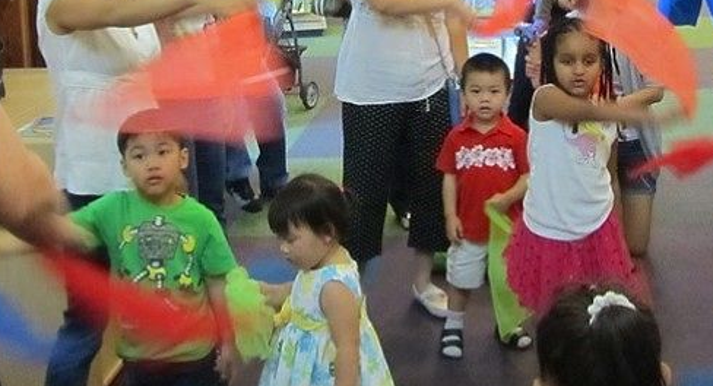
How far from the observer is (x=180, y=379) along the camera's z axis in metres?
3.41

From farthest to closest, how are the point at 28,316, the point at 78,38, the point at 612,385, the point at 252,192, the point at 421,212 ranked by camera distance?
the point at 252,192, the point at 421,212, the point at 28,316, the point at 78,38, the point at 612,385

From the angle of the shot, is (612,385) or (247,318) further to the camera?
(247,318)

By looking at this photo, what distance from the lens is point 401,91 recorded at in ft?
14.8

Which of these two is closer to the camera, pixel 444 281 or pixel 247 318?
pixel 247 318

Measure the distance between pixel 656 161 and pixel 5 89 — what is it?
237 centimetres

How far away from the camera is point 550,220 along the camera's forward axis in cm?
421

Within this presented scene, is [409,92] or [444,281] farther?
[444,281]

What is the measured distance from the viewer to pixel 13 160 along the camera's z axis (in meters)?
1.79

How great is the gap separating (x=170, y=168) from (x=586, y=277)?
1.39 metres

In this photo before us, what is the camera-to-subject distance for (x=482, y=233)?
4661 millimetres

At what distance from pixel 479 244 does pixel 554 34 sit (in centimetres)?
86

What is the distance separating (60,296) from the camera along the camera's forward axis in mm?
3967

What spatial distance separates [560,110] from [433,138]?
0.63 metres

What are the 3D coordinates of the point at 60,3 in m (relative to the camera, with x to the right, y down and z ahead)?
(-0.67, -0.43, 3.29)

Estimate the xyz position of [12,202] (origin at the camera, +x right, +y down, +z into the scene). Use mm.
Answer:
(-425, 11, 1805)

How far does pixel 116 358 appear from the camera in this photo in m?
4.38

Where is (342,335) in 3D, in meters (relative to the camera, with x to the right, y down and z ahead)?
(-0.03, 0.31, 3.16)

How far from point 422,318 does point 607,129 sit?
1133mm

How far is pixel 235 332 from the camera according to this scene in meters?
3.43

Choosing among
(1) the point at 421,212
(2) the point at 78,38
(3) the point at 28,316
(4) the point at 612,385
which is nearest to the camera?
(4) the point at 612,385

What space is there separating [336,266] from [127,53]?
0.74m

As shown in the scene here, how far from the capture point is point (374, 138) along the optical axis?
4567 millimetres
